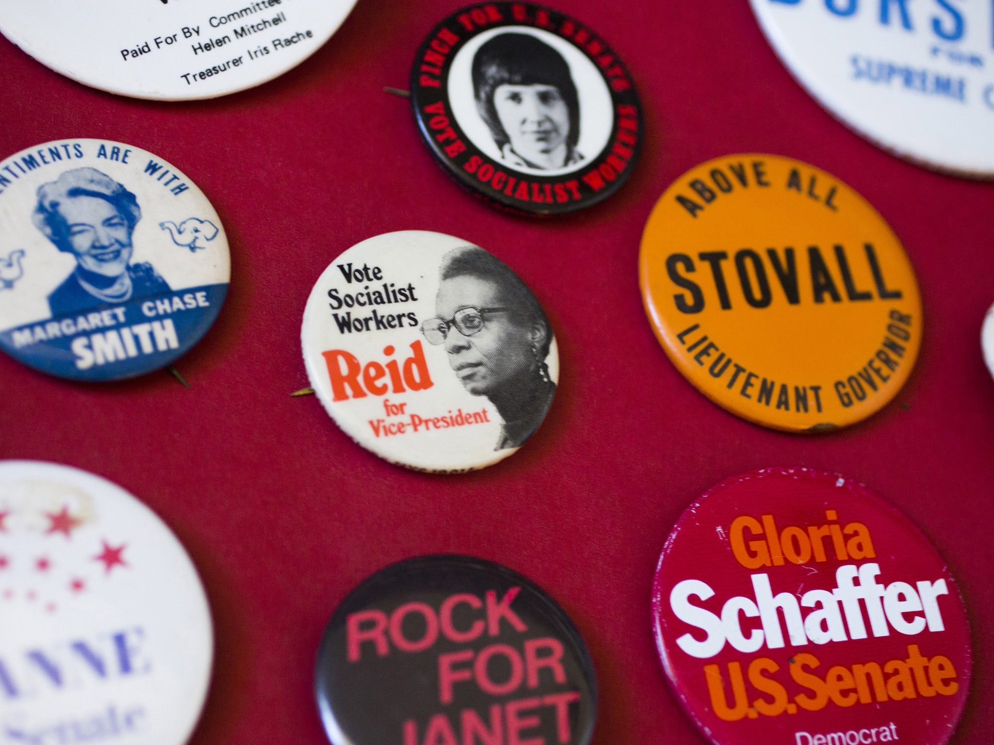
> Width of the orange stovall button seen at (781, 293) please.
4.2 cm.
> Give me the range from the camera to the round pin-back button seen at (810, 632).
14.7 cm.
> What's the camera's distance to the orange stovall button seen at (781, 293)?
16.7 cm.
